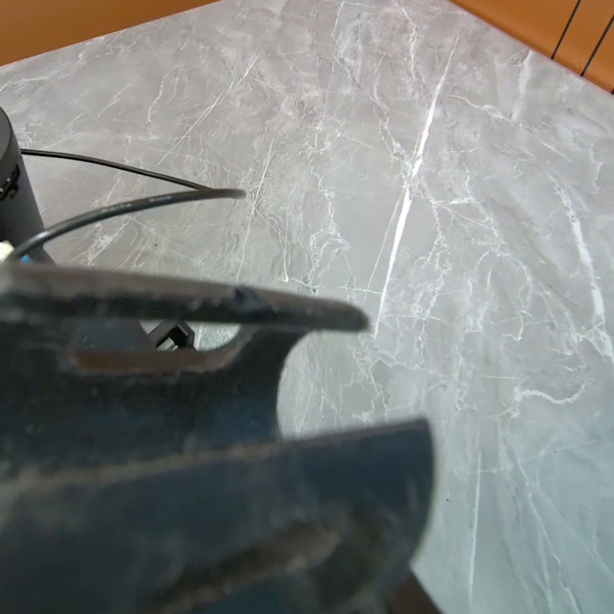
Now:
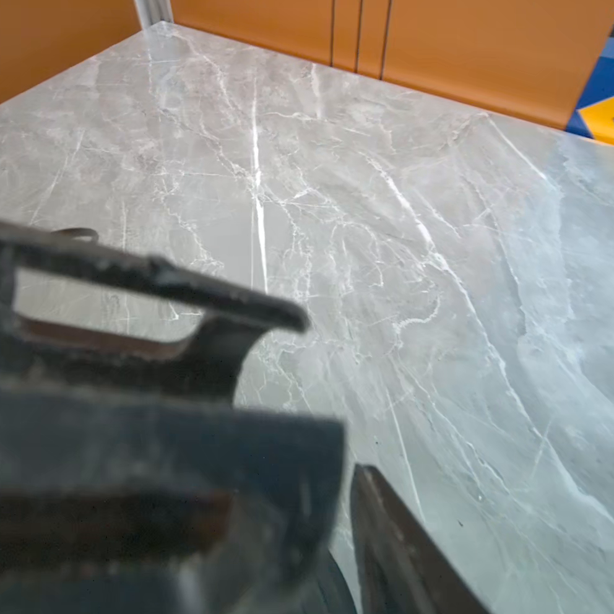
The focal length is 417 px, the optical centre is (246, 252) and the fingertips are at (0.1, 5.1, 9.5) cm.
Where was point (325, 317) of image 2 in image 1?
[439, 346]
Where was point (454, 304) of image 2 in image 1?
[602, 400]
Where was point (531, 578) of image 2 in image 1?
out of view
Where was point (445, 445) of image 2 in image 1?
[526, 544]
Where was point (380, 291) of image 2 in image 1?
[513, 346]
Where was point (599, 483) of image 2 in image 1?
out of view
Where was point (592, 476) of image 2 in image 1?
out of view
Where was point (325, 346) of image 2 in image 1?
[427, 375]
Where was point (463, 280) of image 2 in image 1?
out of view
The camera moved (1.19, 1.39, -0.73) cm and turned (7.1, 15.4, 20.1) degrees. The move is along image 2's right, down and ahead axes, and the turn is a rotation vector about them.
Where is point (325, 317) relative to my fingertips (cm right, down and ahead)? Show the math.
Same point in image 1: (439, 346)
Lens distortion: small
With the camera's turn undone = (439, 346) rotated by (-7.1, -15.4, -20.1) degrees = (347, 340)
Disparity in y = 340 - 317 = 23 px
Pixels from centre = 340 - 252 = 88 px
Depth = (focal length · move down - pixels from centre · move ahead) / disparity = (417 · 1.39 - 88 · (-0.73)) / 23 = (579.63 - (-64.24)) / 23 = 643.87 / 23 = 28.0 cm
Right of the camera ≈ 5.4 cm
Down from the camera ≈ 4.1 cm
From the fingertips = (right, down, depth) - fingertips = (5.4, 4.1, 28.0) - (0.1, 5.1, 9.5) = (5.3, -1.0, 18.5) cm
If I closed now, would that point be between the fingertips? no
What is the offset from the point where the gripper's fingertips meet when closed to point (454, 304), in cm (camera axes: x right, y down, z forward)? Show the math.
Same point in image 1: (602, 400)
Lens distortion: small, but non-square pixels can throw off triangulation
Depth ≈ 28.3 cm
Right of the camera ≈ 14.2 cm
Down from the camera ≈ 3.3 cm
From the fingertips = (right, down, depth) - fingertips = (14.2, 3.3, 28.3) - (0.1, 5.1, 9.5) = (14.1, -1.8, 18.8) cm
If I closed now, would that point be between the fingertips? no
